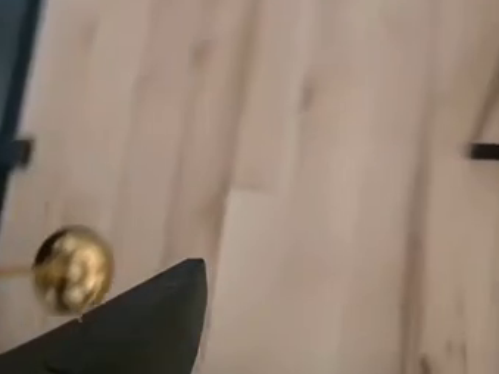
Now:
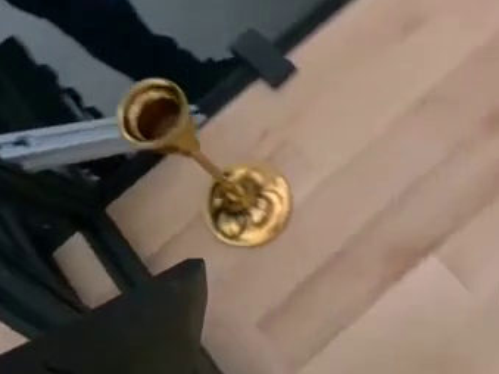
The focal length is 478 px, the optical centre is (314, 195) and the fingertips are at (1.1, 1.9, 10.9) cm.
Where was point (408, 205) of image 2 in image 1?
[187, 168]
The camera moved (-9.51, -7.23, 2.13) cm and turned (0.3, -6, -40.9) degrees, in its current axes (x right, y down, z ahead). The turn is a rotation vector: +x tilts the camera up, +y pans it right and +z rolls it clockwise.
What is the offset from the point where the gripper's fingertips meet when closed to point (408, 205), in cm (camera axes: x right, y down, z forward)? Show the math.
In image 1: (187, 168)
Lens distortion: small
With the camera's turn undone = (187, 168) rotated by (-0.3, 6, 40.9) degrees = (282, 113)
Parallax in x = 282 - 408 = -126 px
Pixels from centre = 282 - 314 = -32 px
Depth = (focal length × move right - pixels from centre × move ahead) / parallax = (478 × (-9.51) - (-32) × 2.13) / (-126) = (-4545.78 - (-68.16)) / (-126) = -4477.62 / (-126) = 35.5 cm
Right of the camera = (x - centre x) × depth / focal length = (408 - 314) × 35.5 / 478 = 7.0 cm
Down from the camera = (y - centre y) × depth / focal length = (205 - 195) × 35.5 / 478 = 0.7 cm
From the fingertips = (right, down, depth) - fingertips = (7.0, 0.7, 35.5) - (1.1, 1.9, 10.9) = (5.9, -1.2, 24.6) cm
Would closing now pinch that exact spot? no
